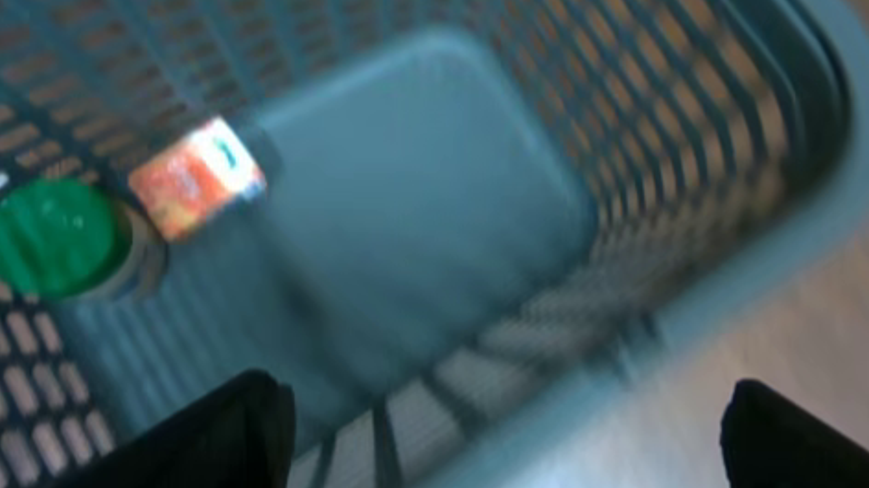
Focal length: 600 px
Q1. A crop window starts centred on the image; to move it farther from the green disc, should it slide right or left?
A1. right

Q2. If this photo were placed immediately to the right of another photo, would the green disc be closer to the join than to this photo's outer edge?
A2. yes

